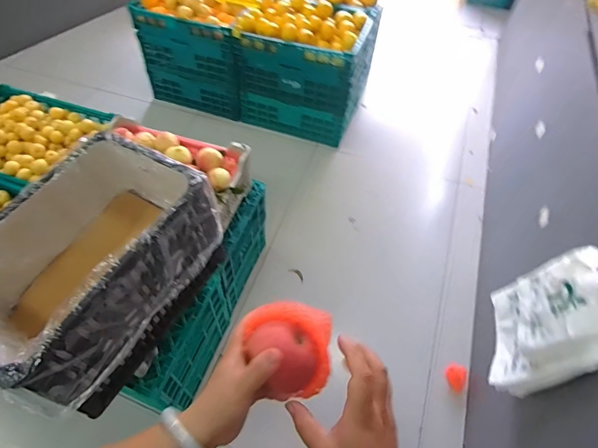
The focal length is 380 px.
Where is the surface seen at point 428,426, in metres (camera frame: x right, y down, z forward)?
(0.427, 0.677, 1.306)

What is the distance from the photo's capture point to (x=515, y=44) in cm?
195.3

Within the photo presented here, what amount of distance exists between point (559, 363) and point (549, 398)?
0.150 meters

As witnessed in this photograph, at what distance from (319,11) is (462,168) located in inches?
38.68

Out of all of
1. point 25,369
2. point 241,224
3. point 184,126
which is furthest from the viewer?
point 184,126

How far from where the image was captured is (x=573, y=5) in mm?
1449

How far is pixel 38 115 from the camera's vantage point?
1.353 metres

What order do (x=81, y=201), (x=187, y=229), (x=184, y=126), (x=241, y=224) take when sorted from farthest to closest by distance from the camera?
(x=184, y=126)
(x=241, y=224)
(x=81, y=201)
(x=187, y=229)

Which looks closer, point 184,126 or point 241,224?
point 241,224

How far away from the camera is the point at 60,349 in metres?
0.569

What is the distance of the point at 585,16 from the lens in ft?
4.484

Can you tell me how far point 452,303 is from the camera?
1503 mm

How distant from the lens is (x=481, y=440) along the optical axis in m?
1.163

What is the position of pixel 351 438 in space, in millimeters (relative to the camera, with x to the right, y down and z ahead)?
(45, 188, 335)

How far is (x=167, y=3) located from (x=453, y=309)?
1886mm

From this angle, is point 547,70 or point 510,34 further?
point 510,34

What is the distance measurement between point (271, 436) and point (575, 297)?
68.8cm

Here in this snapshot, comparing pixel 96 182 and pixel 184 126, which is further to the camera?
pixel 184 126

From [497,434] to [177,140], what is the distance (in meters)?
1.270

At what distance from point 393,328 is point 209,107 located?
4.793ft

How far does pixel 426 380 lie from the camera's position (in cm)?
134.0

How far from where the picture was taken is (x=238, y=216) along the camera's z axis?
1233 mm

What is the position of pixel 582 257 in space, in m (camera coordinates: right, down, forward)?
(0.599, 0.071, 0.866)
